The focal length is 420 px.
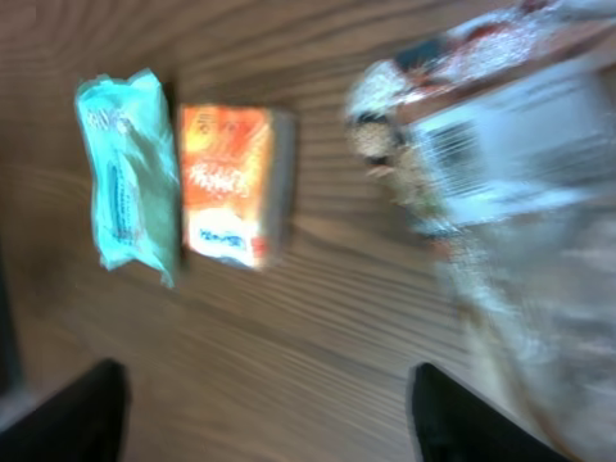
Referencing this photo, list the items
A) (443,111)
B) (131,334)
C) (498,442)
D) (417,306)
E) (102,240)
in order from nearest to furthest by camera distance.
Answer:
(498,442) → (443,111) → (417,306) → (102,240) → (131,334)

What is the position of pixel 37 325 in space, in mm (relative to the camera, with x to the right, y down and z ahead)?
(-290, 101, 424)

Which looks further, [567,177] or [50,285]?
[50,285]

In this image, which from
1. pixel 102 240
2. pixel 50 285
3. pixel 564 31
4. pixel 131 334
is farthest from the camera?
pixel 50 285

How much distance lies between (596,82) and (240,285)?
0.630ft

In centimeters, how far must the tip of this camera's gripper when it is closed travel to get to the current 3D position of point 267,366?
16.9

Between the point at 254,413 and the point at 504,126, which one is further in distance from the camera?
the point at 254,413

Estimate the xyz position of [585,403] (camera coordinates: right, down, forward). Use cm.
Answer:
(9.3, 5.8, 14.6)

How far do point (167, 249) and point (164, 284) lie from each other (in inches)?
2.06

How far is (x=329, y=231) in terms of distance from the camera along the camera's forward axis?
0.681 feet

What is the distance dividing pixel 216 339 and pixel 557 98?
0.230 metres

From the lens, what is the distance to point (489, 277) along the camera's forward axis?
0.156m

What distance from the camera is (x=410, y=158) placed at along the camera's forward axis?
0.497 ft

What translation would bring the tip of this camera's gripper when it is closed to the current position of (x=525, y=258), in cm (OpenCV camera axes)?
(7.9, -2.5, 4.9)

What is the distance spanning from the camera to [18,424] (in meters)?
0.061

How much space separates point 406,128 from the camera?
150mm

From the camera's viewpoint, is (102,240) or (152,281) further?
(152,281)

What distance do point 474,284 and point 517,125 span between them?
6.3 centimetres

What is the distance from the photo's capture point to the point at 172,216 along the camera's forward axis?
0.811 feet

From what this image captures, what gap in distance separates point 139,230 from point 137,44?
0.111 metres

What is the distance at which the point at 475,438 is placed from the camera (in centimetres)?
6.8

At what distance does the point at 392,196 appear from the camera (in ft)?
0.613

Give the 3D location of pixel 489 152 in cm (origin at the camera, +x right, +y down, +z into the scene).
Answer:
(5.6, -2.4, 13.3)

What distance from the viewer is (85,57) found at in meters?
0.269

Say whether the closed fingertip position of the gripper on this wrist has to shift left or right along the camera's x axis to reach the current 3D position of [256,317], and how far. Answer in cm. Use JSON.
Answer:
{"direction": "left", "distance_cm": 2.5}

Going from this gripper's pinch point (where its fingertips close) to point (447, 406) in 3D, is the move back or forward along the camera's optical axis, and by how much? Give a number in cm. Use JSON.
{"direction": "back", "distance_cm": 1.7}

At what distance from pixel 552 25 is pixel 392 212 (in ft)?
0.294
